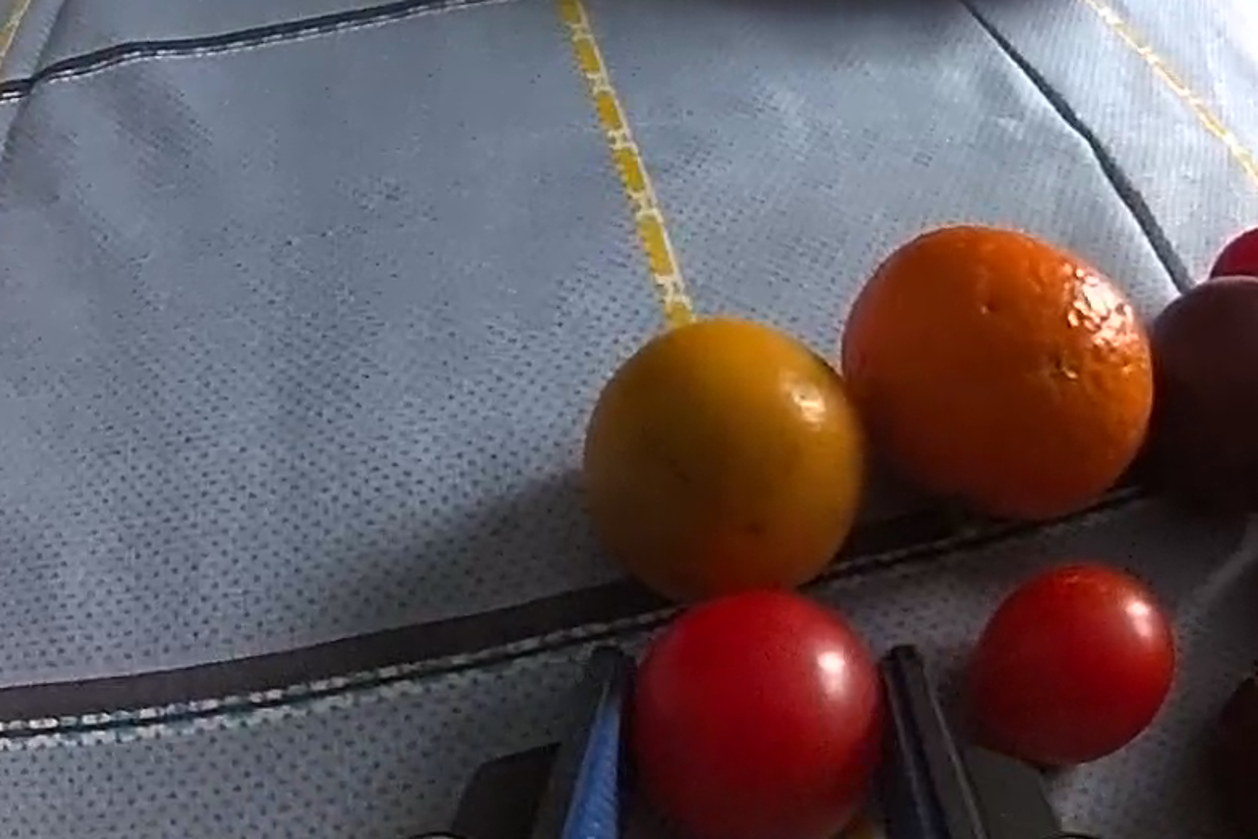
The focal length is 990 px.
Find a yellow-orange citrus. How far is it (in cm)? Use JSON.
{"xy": [723, 458], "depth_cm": 11.8}
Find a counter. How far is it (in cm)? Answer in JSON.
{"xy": [206, 150], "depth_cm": 18.1}
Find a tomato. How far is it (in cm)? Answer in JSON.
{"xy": [755, 720], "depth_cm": 10.3}
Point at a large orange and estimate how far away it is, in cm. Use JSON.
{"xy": [996, 370], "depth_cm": 12.6}
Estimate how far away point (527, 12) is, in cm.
22.0
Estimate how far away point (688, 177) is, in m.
0.191
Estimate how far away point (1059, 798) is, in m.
0.126
